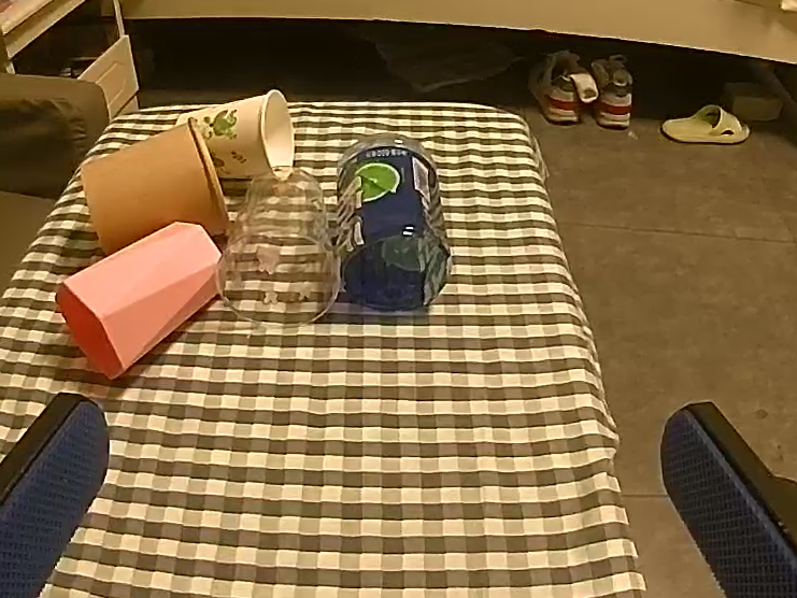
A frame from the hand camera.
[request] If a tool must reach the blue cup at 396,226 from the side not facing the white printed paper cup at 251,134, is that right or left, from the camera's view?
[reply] right
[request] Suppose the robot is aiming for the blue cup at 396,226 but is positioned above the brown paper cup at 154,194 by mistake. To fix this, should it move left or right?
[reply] right
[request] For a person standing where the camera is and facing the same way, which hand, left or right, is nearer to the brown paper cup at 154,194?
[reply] left
